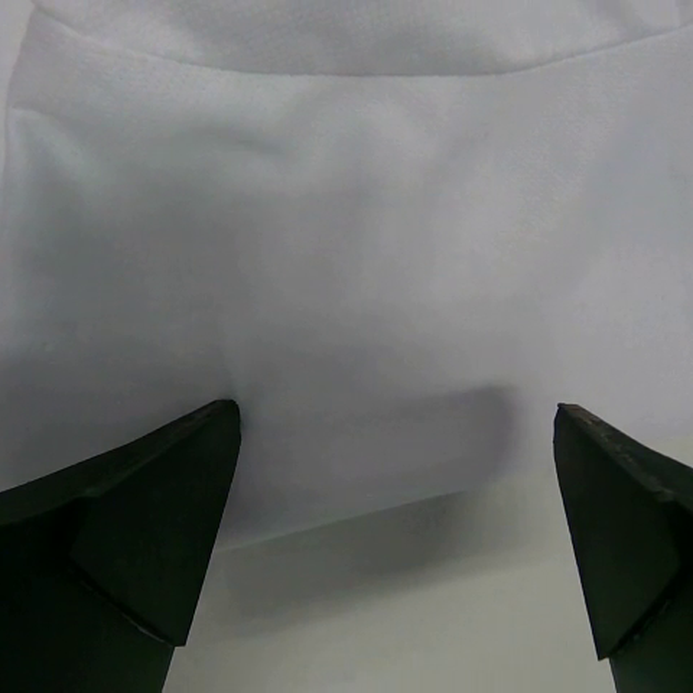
> Going 20 millimetres along the direction the fingers point: short of the white cloth at x=397, y=224 still?
Yes.
> How far is the white cloth at x=397, y=224 displaced sideways from the gripper fingers (mm)?
Roughly 1 millimetre right for the white cloth at x=397, y=224.
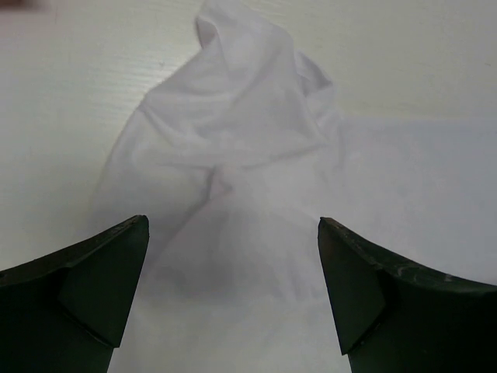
> Going 200 millimetres along the direction the fingers point: short of the white cloth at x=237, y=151 still?
No.
